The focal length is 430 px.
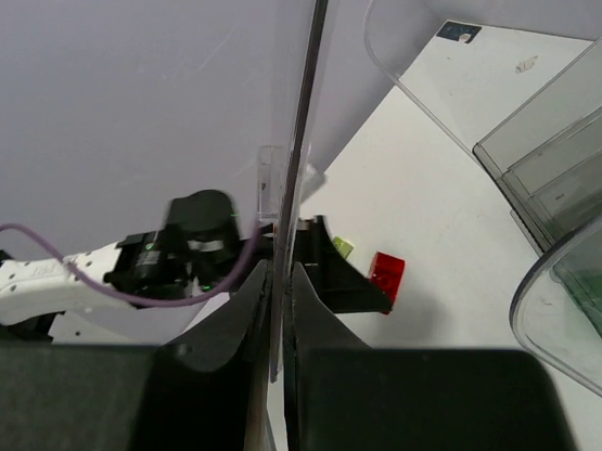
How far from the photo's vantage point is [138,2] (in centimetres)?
70.8

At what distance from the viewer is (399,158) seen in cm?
73.4

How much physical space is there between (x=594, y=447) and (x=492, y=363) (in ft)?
1.385

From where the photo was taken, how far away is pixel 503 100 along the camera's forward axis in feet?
1.994

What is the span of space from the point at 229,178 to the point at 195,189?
0.074 m

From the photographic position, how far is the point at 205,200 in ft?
1.360

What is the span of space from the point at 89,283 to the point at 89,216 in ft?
1.521

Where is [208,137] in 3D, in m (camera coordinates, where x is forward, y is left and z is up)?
(0.849, 0.185, 0.177)

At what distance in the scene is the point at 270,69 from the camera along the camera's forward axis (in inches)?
32.22

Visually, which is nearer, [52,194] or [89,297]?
[89,297]

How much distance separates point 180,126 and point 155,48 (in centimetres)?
14.6

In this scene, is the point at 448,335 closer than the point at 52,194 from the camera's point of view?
Yes

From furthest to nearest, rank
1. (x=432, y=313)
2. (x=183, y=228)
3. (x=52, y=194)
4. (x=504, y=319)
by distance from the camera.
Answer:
(x=52, y=194), (x=432, y=313), (x=504, y=319), (x=183, y=228)

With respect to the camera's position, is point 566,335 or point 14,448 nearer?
point 14,448

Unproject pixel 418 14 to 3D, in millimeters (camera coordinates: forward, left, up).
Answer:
(845, -235, 424)

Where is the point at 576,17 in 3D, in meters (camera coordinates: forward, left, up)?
(0.527, -0.347, 0.262)

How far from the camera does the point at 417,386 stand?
0.032 m

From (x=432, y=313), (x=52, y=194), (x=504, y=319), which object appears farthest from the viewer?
(x=52, y=194)

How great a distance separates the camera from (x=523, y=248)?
478 millimetres

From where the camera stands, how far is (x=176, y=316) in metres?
1.039

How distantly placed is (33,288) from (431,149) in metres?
0.584

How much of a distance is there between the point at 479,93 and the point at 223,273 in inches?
19.30

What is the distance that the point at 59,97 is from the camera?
0.742m
